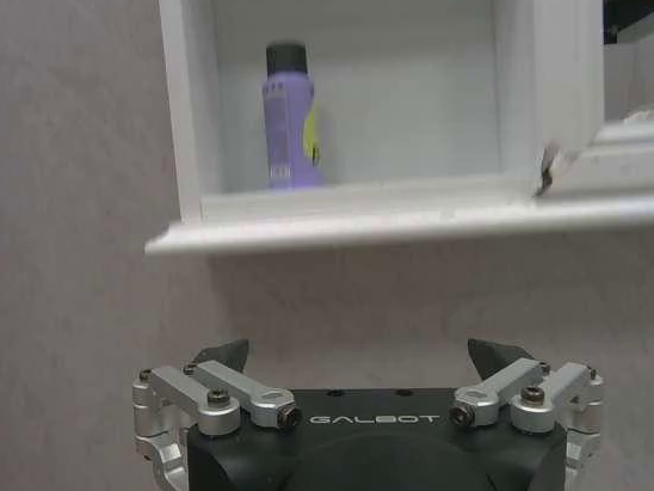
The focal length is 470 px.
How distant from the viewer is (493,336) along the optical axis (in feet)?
1.48

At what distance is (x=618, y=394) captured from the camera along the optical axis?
0.46 meters

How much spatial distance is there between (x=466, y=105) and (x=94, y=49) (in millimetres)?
375

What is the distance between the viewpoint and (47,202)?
0.48 metres

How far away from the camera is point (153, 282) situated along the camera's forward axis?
0.47 meters

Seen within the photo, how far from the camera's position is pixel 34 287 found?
48.0 cm

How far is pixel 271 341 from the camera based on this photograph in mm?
467

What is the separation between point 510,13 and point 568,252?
0.728 ft

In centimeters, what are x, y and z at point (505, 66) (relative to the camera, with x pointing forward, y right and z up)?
(40.8, 15.7, 15.8)

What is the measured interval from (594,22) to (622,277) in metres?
0.24

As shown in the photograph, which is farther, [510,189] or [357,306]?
[357,306]

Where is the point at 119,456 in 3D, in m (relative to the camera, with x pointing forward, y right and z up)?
(0.499, -0.219, -0.223)

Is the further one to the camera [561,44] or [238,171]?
[238,171]

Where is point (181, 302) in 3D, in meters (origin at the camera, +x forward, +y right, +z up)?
(0.468, -0.143, -0.057)

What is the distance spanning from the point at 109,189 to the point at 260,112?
0.562ft

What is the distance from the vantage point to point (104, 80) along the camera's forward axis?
1.560ft

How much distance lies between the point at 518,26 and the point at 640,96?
0.394ft

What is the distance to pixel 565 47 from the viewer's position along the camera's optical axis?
32.9 centimetres

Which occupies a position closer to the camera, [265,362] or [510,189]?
[510,189]

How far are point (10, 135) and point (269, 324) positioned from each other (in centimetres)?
33.6

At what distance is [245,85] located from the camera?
45.0 cm
